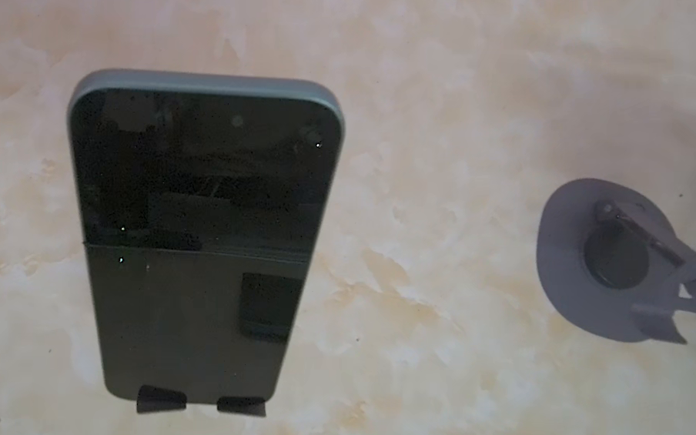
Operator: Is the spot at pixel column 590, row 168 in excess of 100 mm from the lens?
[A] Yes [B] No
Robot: A
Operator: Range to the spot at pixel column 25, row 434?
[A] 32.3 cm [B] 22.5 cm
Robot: B
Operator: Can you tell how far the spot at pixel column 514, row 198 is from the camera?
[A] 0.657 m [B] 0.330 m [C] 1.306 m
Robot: B
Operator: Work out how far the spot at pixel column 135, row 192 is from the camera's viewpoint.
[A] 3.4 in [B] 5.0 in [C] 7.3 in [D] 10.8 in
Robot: B
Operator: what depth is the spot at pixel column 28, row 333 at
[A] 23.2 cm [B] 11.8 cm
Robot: A
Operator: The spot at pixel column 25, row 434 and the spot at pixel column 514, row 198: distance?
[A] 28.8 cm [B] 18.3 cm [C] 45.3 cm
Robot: A
